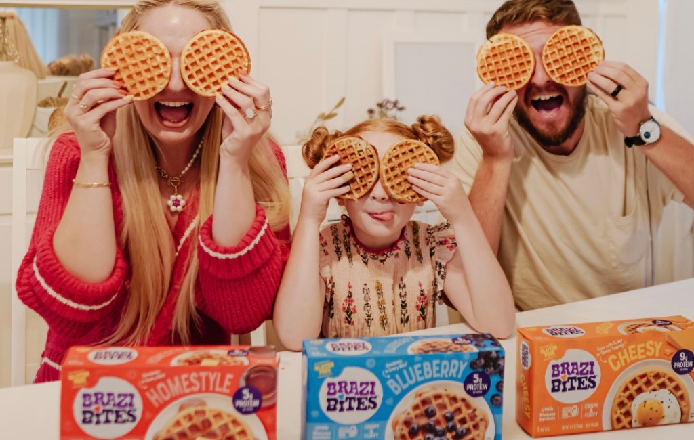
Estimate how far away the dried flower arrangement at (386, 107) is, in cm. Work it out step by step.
Endpoints: (367, 109), (404, 110)
Actual span ~ 16.5 cm
Span in pixels = sqrt((404 - 367)**2 + (110 - 109)**2) = 37 px
Focal length ~ 650 px
Distance from the camera = focal length * actual span / span in pixels = 650 * 16.5 / 37 = 289.9 cm
